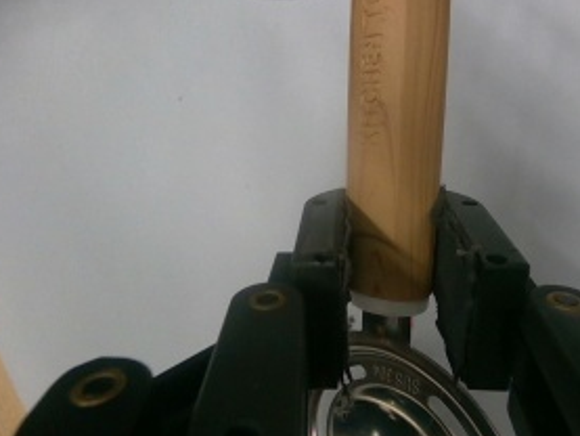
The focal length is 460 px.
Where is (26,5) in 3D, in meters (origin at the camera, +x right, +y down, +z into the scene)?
(-0.137, -0.112, 0.253)

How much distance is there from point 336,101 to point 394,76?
0.326ft

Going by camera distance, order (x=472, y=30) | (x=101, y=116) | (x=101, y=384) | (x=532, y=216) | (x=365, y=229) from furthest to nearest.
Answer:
(x=101, y=116)
(x=472, y=30)
(x=532, y=216)
(x=365, y=229)
(x=101, y=384)

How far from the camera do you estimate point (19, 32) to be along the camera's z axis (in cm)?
25.0

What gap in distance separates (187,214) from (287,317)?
134mm

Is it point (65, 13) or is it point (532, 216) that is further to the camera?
point (65, 13)

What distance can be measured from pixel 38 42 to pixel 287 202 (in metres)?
0.163

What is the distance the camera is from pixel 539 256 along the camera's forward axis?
5.87 inches

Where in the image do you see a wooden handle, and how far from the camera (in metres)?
[398,116], 0.090 metres

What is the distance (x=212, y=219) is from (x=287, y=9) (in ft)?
0.328

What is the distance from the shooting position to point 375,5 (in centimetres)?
8.9

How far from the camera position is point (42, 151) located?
0.226 metres

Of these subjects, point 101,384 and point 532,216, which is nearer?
point 101,384

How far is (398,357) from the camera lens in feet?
0.296

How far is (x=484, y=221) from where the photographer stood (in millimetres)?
87

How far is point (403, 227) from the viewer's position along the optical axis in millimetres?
93

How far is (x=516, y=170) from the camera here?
0.158 meters

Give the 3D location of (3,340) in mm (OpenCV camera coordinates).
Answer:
(-120, 52, 208)
